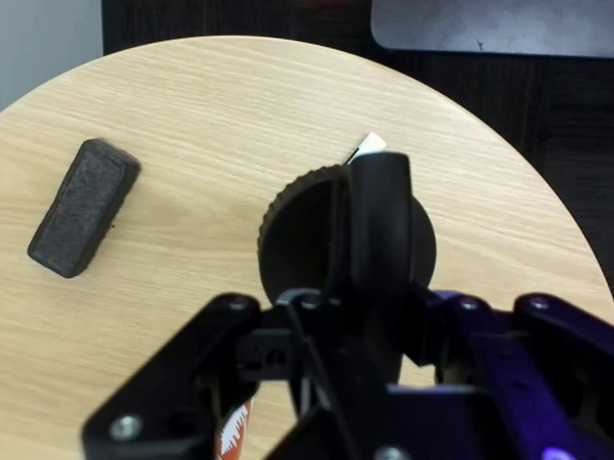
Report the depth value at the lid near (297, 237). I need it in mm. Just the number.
187
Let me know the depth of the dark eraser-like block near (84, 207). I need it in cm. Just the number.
40.6
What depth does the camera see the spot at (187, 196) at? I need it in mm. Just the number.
433
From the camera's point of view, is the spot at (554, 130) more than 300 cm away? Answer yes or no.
no
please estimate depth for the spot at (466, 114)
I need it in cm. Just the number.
42.0
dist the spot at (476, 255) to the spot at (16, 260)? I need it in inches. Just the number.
17.4
